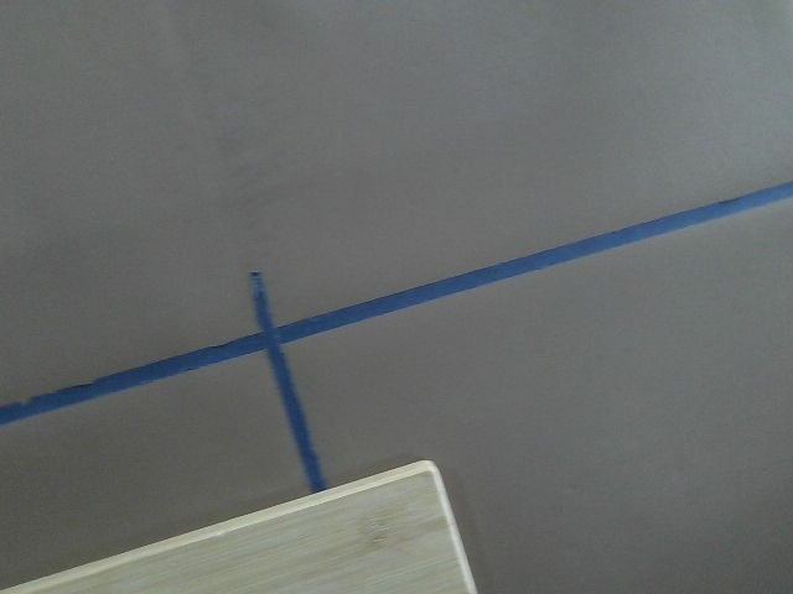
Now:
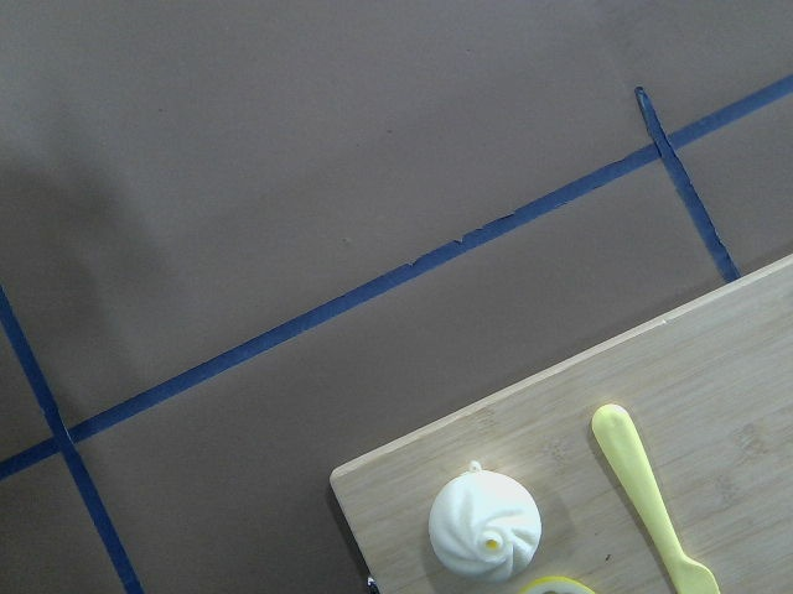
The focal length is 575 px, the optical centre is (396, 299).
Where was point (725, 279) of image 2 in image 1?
[311, 488]
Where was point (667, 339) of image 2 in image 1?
[217, 552]
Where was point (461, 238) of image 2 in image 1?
[28, 400]
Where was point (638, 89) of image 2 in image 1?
[254, 274]
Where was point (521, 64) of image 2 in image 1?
[133, 225]
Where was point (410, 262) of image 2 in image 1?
out of view
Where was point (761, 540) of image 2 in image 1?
out of view
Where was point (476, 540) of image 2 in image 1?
out of view
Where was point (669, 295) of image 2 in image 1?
[246, 497]
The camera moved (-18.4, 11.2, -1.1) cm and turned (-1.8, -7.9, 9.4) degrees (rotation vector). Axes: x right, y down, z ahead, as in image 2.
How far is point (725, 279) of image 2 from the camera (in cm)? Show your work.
Same point in image 1: (311, 488)
Lens distortion: small
Without the rotation = (311, 488) rotated by (1.8, 7.9, -9.4) degrees = (421, 472)
Disparity in x = 421 - 725 = -304 px
Pixels from centre = 421 - 396 = 25 px
Depth = (focal length * move right - pixels from centre * move ahead) / disparity = (575 * (-18.4) - 25 * (-1.1)) / (-304) = (-10580 - (-27.5)) / (-304) = -10552.5 / (-304) = 34.7 cm
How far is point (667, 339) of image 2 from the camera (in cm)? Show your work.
Same point in image 1: (217, 552)
Lens distortion: small
Without the rotation = (217, 552) rotated by (1.8, 7.9, -9.4) degrees = (342, 543)
Disparity in x = 342 - 667 = -325 px
Pixels from centre = 342 - 396 = -54 px
Depth = (focal length * move right - pixels from centre * move ahead) / disparity = (575 * (-18.4) - (-54) * (-1.1)) / (-325) = (-10580 - 59.4) / (-325) = -10639.4 / (-325) = 32.7 cm
